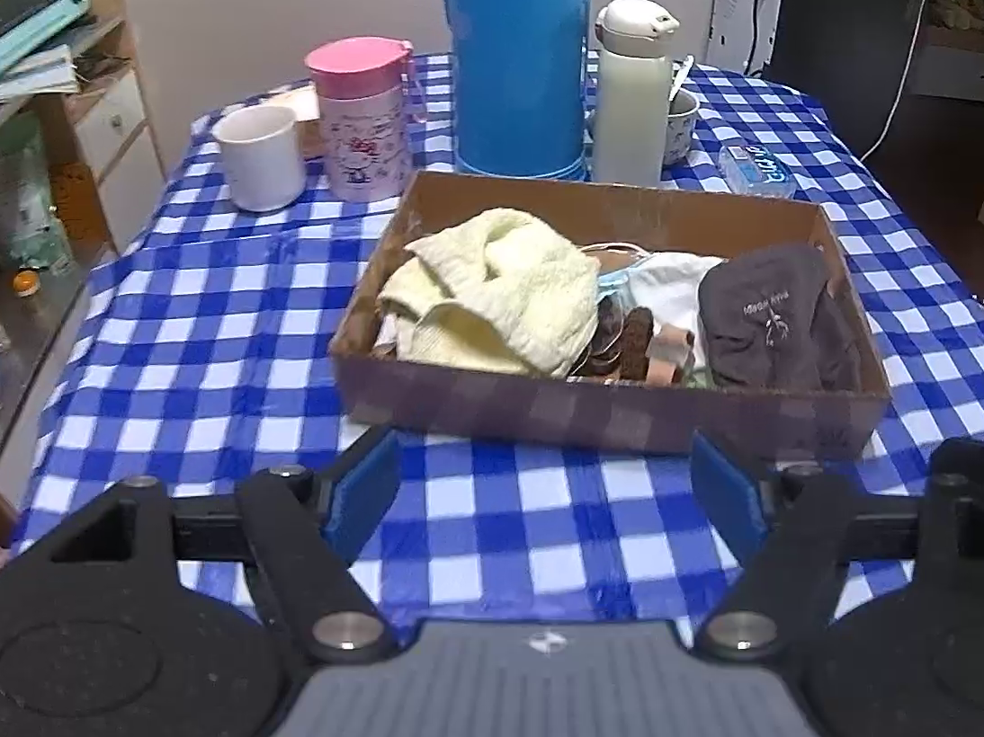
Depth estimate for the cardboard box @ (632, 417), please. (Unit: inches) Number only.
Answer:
15.1
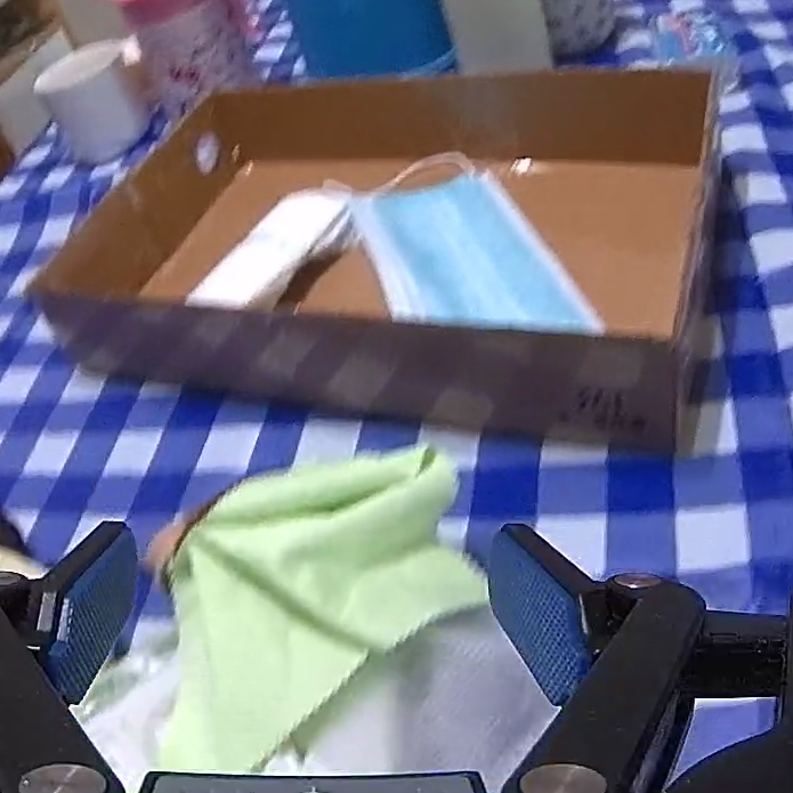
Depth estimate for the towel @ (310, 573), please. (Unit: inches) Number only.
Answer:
10.8
